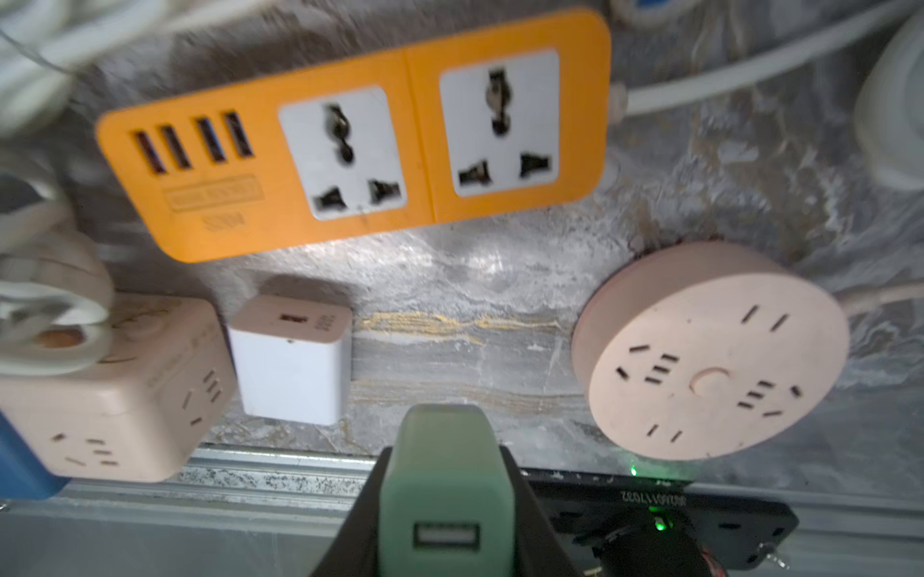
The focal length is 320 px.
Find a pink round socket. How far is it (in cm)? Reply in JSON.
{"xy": [710, 359], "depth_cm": 13.5}
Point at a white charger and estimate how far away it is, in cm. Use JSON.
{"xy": [291, 370], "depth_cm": 14.9}
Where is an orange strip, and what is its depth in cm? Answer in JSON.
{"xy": [360, 134], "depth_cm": 10.5}
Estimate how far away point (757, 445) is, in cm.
20.1
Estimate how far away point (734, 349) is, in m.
0.13
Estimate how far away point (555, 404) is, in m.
0.19
